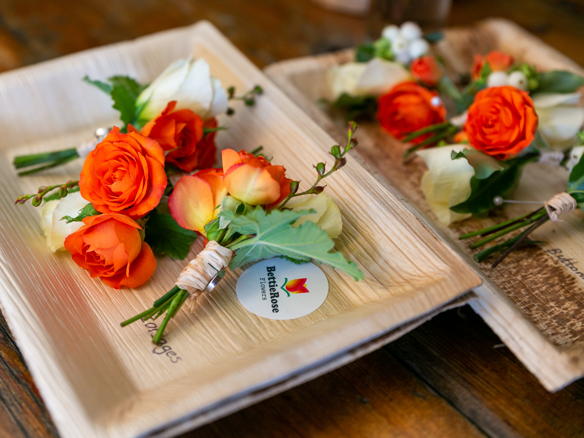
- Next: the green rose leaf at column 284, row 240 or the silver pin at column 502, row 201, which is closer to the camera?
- The green rose leaf.
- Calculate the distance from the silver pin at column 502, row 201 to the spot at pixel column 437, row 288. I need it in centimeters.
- 9.3 centimeters.
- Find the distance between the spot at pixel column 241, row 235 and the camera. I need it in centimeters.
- 35.4 centimeters.
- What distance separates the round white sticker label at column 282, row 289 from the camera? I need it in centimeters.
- 36.3 centimeters.
